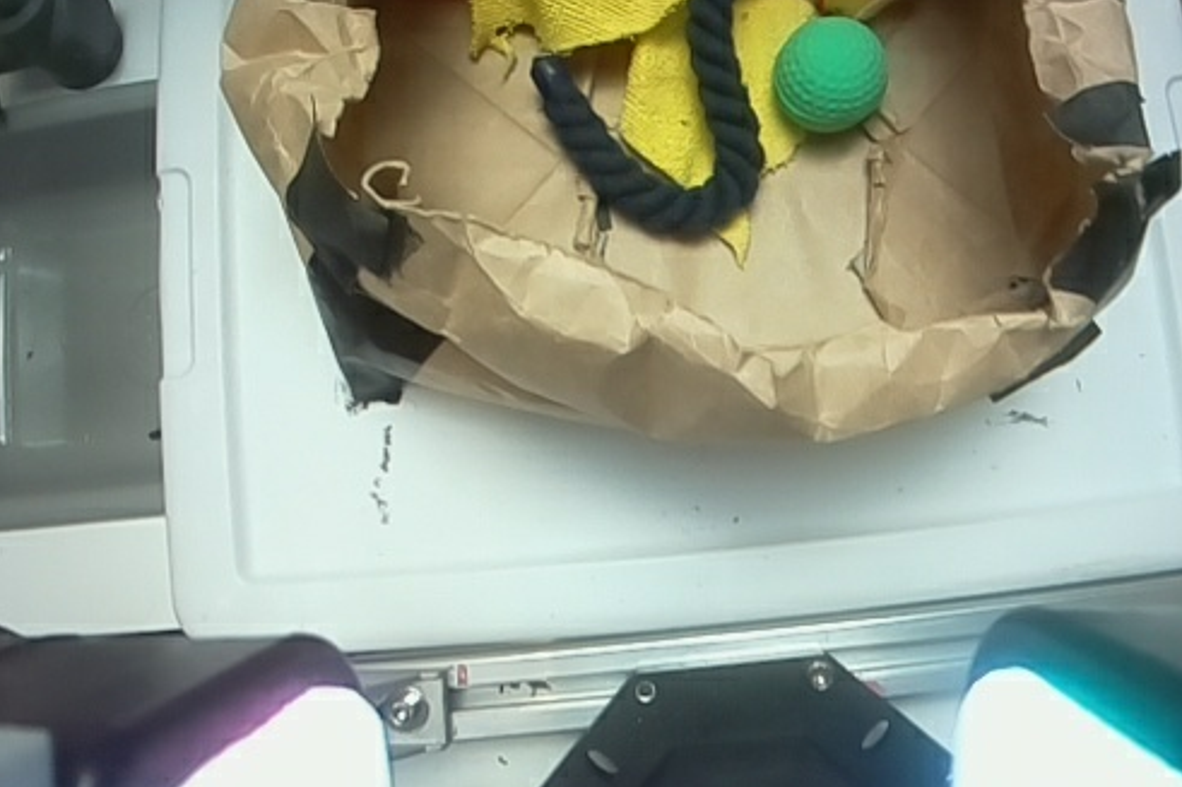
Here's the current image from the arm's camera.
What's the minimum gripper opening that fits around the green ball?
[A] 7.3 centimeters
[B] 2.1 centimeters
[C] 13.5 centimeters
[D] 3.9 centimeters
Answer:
D
